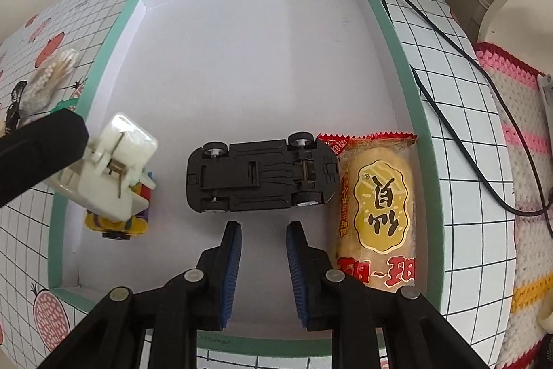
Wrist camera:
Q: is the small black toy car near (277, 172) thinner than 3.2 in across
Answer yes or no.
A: yes
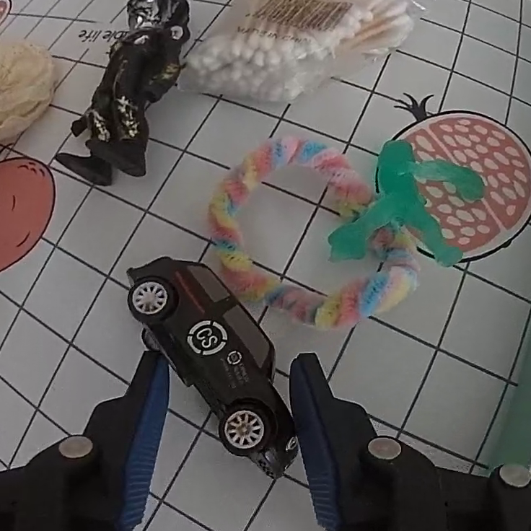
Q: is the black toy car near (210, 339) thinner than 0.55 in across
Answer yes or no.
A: no
